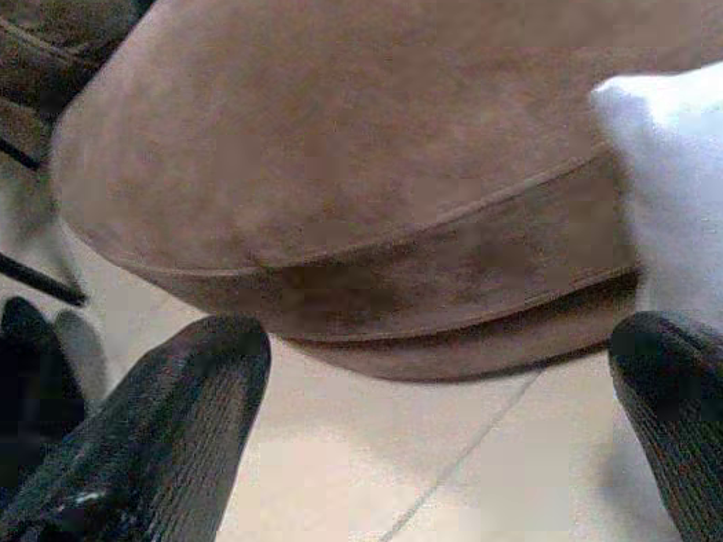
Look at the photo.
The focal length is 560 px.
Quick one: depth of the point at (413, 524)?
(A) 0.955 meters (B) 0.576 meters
(B)
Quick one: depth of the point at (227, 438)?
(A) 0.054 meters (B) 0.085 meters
(B)
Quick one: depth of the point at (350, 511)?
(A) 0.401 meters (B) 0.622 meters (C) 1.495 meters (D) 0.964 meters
(B)
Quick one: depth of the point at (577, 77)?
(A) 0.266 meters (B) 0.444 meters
(A)
